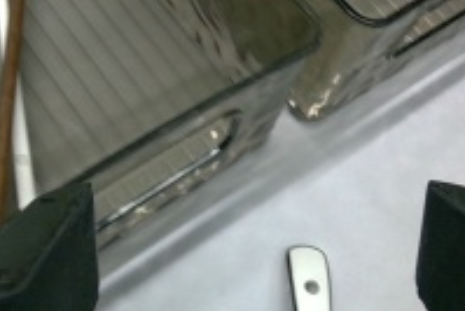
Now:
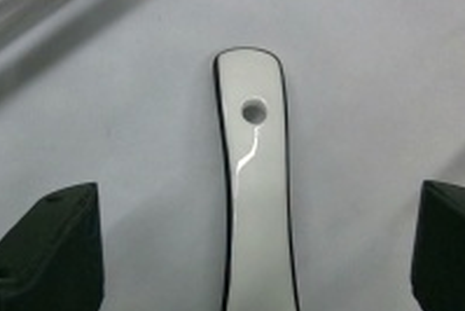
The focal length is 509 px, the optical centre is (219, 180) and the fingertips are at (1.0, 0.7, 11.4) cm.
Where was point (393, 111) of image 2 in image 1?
[394, 288]
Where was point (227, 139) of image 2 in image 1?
[296, 301]
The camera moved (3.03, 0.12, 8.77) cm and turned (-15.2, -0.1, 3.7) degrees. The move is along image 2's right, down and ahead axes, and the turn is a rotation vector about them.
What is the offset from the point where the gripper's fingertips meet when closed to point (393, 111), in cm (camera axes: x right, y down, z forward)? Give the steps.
Match in image 1: (394, 288)
Lens distortion: small
With the camera's turn undone = (394, 288) rotated by (15.2, 0.1, -3.7) degrees = (394, 140)
Disparity in y = 140 - 111 = 29 px
Pixels from centre = 140 - 180 = -40 px
Depth = (focal length * move down - pixels from centre * move ahead) / disparity = (509 * 0.12 - (-40) * 8.77) / 29 = (61.08 - (-350.8)) / 29 = 411.88 / 29 = 14.2 cm
Right of the camera = (x - centre x) * depth / focal length = (393 - 219) * 14.2 / 509 = 4.9 cm
Down from the camera = (y - centre y) * depth / focal length = (111 - 180) * 14.2 / 509 = -1.9 cm
Offset = (right, down, depth) - fingertips = (4.9, -1.9, 14.2) - (1.0, 0.7, 11.4) = (3.9, -2.6, 2.8) cm
If I closed now, would that point be between the fingertips? no
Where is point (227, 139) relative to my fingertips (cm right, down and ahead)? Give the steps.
Match in image 1: (296, 301)
Lens distortion: small
With the camera's turn undone = (296, 301) rotated by (15.2, 0.1, -3.7) degrees = (298, 159)
Disparity in x = 298 - 227 = 71 px
Pixels from centre = 298 - 219 = 79 px
Depth = (focal length * move right - pixels from centre * move ahead) / disparity = (509 * 3.03 - 79 * 8.77) / 71 = (1542.27 - 692.83) / 71 = 849.44 / 71 = 12.0 cm
Right of the camera = (x - centre x) * depth / focal length = (227 - 219) * 12.0 / 509 = 0.2 cm
Down from the camera = (y - centre y) * depth / focal length = (139 - 180) * 12.0 / 509 = -1.0 cm
Offset = (right, down, depth) - fingertips = (0.2, -1.0, 12.0) - (1.0, 0.7, 11.4) = (-0.8, -1.7, 0.6) cm
If I closed now, would that point be between the fingertips? maybe
